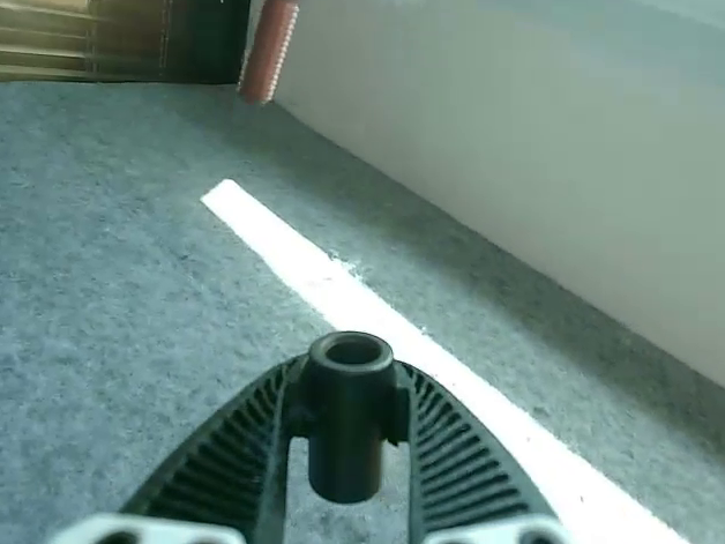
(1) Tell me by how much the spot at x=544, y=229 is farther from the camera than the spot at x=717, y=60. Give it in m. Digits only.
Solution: 0.128
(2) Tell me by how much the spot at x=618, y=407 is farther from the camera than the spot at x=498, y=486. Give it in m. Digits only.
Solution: 0.289
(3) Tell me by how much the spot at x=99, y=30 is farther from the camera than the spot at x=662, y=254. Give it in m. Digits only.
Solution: 0.214
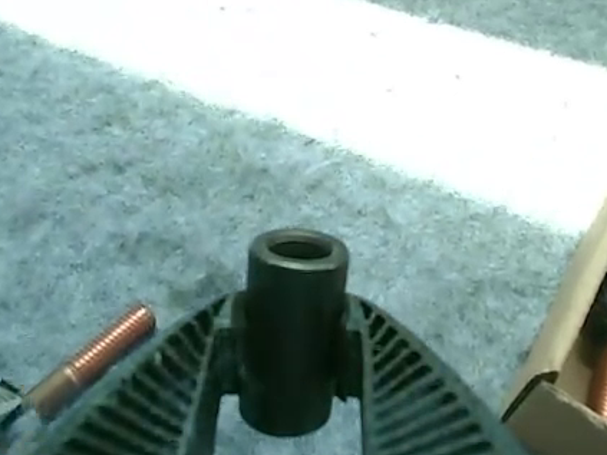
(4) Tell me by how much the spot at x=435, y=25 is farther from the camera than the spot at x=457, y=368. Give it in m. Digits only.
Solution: 0.086
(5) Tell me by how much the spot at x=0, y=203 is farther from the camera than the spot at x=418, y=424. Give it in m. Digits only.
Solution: 0.145
